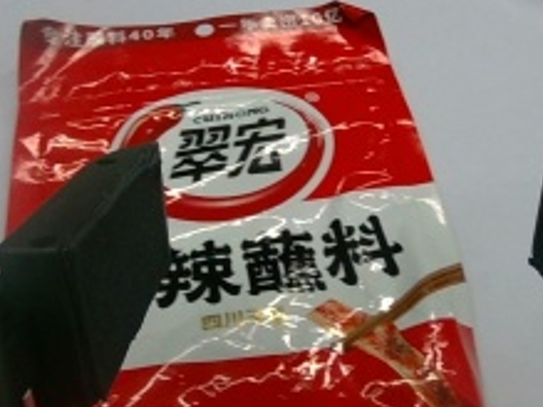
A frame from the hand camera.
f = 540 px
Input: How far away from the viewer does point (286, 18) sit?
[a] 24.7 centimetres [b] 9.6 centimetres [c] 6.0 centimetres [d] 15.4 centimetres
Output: a
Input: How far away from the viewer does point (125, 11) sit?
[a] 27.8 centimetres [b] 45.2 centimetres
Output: a
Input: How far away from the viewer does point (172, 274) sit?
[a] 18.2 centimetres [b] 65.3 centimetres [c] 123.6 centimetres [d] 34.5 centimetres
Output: a
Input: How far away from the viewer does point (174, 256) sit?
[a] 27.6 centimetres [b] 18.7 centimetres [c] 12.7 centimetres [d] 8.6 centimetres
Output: b
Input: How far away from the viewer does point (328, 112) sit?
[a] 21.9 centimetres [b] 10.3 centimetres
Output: a
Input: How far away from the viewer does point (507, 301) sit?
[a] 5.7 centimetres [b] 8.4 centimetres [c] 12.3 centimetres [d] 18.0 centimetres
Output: d
